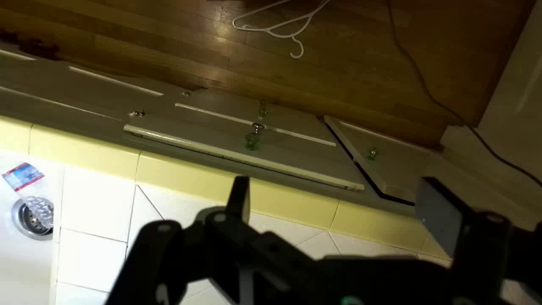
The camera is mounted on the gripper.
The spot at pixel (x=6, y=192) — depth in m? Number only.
0.580

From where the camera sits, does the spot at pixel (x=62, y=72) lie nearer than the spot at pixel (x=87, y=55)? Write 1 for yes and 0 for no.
1

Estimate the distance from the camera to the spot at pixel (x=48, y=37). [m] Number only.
1.101

